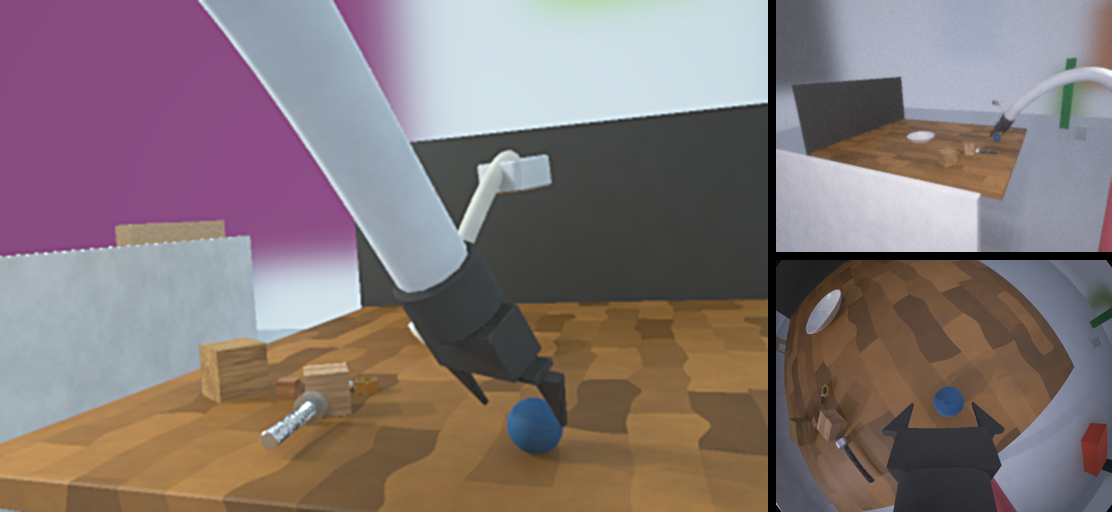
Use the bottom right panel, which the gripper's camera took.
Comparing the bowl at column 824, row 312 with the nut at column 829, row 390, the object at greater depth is the bowl.
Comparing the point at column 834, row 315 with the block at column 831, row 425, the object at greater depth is the point at column 834, row 315.
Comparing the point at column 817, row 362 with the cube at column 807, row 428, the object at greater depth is the point at column 817, row 362.
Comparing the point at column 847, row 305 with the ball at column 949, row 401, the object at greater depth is the point at column 847, row 305.
